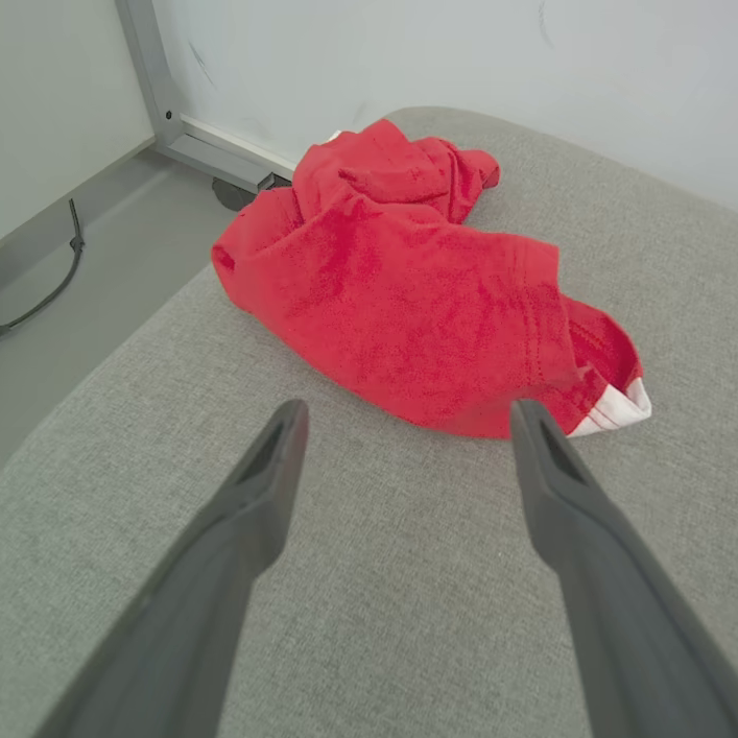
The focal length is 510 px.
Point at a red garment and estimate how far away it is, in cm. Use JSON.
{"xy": [411, 301], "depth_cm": 21.3}
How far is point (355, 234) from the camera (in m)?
0.223
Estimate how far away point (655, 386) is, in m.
0.250
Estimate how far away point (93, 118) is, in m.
0.637
